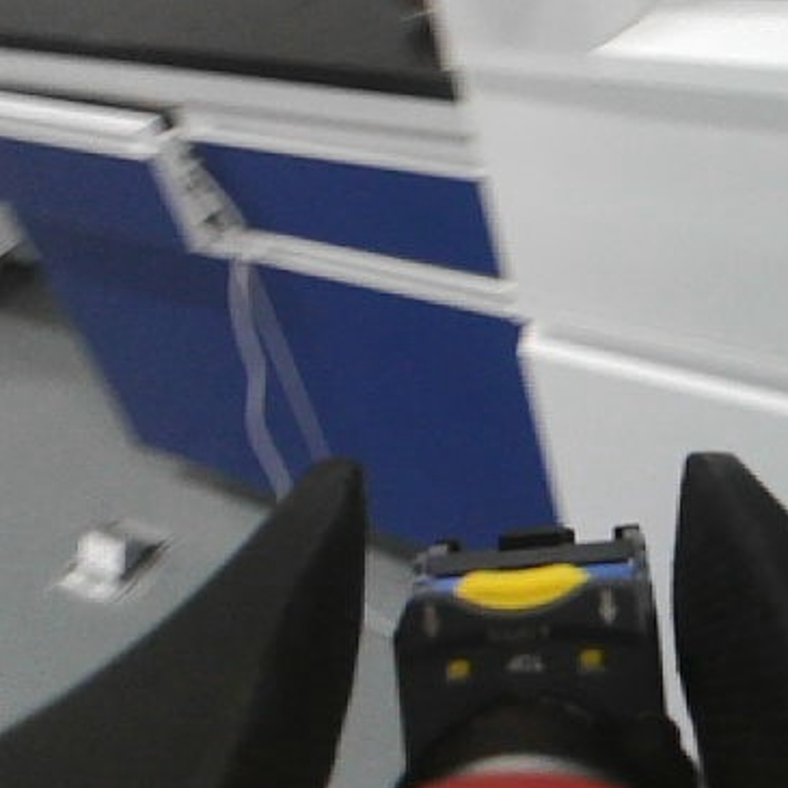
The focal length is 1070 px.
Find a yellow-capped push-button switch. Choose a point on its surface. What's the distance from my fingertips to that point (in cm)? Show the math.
Where the fingertips would meet: pixel (524, 531), depth: about 12.0 cm
Yellow-capped push-button switch: pixel (525, 588), depth: about 11.6 cm
Ahead = object depth - fingertip depth = 11.6 - 12.0 = -0.4 cm
Right of the fingertips: about 0.0 cm
Down from the fingertips: about 0.5 cm
Distance = sqrt(ahead^2 + right^2 + down^2) = sqrt((-0.4)^2 + 0.0^2 + 0.5^2) = 0.6 cm
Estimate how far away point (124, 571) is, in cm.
147.8
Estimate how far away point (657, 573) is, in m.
0.822
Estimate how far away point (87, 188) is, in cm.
104.9
